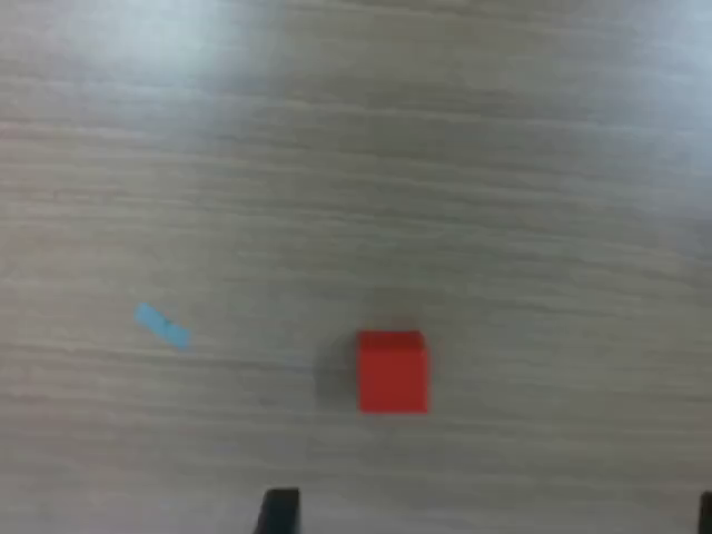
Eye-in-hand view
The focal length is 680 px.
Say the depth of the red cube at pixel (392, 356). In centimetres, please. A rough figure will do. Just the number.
25

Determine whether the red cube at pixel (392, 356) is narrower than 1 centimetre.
Nope.

